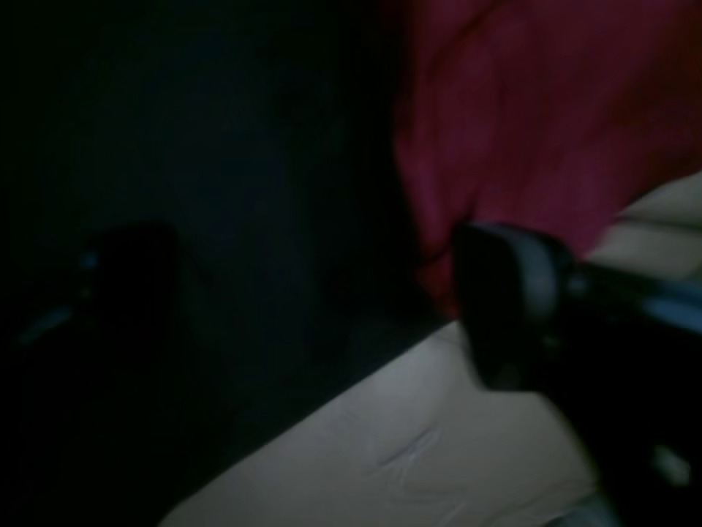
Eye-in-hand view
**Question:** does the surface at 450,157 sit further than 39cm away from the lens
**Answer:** No

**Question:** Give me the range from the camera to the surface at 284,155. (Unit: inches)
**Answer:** 6.9

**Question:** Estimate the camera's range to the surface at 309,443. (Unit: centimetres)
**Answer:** 24.1

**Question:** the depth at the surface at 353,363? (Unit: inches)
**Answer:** 8.4

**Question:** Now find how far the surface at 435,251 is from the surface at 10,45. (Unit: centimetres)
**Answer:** 19.7

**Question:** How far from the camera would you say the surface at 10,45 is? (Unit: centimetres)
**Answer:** 13.6

